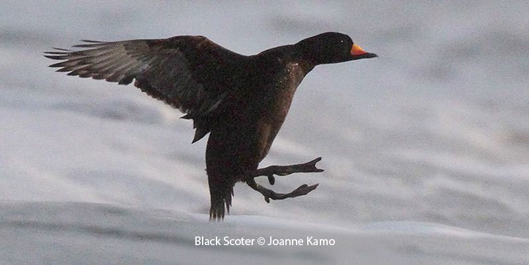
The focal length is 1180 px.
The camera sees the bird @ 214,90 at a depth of 79.7in.
